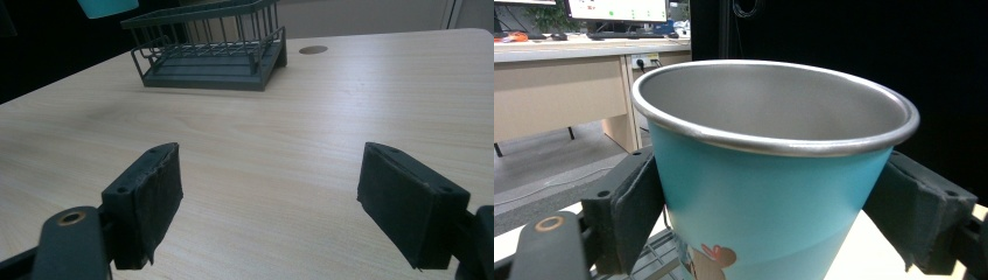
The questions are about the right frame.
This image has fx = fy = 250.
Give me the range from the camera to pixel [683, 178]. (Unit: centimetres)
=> 6.3 centimetres
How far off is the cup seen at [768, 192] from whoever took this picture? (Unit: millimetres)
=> 56 millimetres
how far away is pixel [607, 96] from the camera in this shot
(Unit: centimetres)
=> 143.9 centimetres
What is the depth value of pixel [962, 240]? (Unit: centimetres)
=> 6.4 centimetres
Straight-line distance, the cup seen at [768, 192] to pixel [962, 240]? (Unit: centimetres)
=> 5.3 centimetres
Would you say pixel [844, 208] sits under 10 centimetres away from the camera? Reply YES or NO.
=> YES
